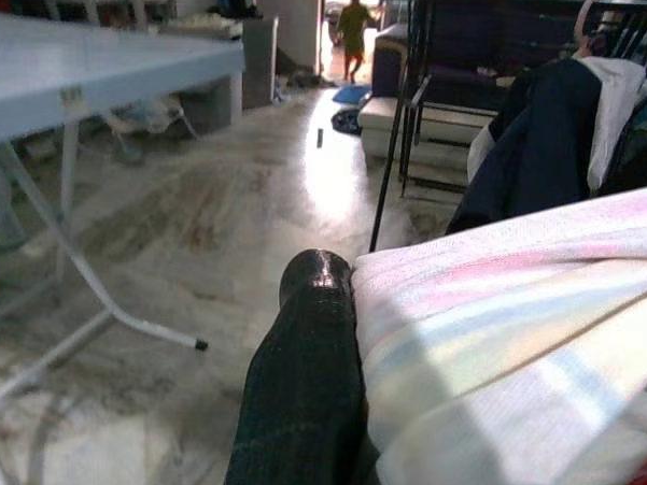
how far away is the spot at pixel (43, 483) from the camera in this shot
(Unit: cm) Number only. 80.5
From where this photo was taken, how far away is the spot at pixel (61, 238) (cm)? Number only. 92.5
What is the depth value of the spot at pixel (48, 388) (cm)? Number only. 95.5
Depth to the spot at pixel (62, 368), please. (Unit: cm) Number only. 99.9
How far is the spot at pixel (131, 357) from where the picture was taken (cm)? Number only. 103.8
